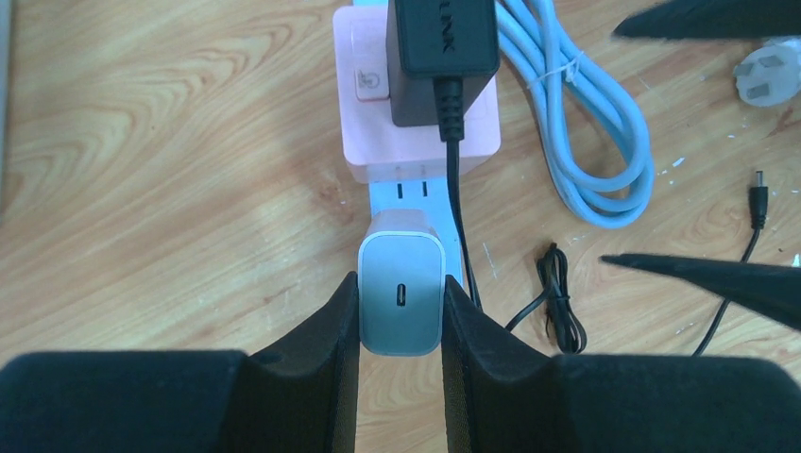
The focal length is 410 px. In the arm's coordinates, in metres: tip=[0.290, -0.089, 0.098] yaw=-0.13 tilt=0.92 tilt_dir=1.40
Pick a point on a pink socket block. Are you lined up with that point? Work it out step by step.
Pink socket block: at (393, 153)
Spot straight below the gripper: (405, 281)
Error right in the image ≈ -0.006 m
Error up in the image ≈ 0.047 m
Image right, in the arm's axes = (cos(yaw), sin(yaw)) = (cos(-0.13), sin(-0.13)) = (0.992, -0.130)
Image up, in the arm's axes = (-sin(yaw), cos(yaw)) = (0.130, 0.992)
Move = error right × image right + error up × image up = -0.006 × (0.992, -0.130) + 0.047 × (0.130, 0.992) = (0.000, 0.047) m
Goal = tip + move = (0.290, -0.089) + (0.000, 0.047) = (0.290, -0.042) m
Length of the move = √(0.000² + 0.047²) = 0.047 m
Lined up (within 0.02 m)? 0.047 ≥ 0.02, so no
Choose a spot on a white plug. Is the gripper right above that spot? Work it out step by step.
White plug: at (769, 70)
Spot straight below the gripper: (405, 281)
Error right in the image ≈ 0.209 m
Error up in the image ≈ 0.117 m
Image right, in the arm's axes = (cos(yaw), sin(yaw)) = (cos(-0.13), sin(-0.13)) = (0.992, -0.130)
Image up, in the arm's axes = (-sin(yaw), cos(yaw)) = (0.130, 0.992)
Move = error right × image right + error up × image up = 0.209 × (0.992, -0.130) + 0.117 × (0.130, 0.992) = (0.223, 0.089) m
Goal = tip + move = (0.290, -0.089) + (0.223, 0.089) = (0.513, 0.000) m
Length of the move = √(0.223² + 0.089²) = 0.240 m
Lined up (within 0.02 m)? 0.240 ≥ 0.02, so no
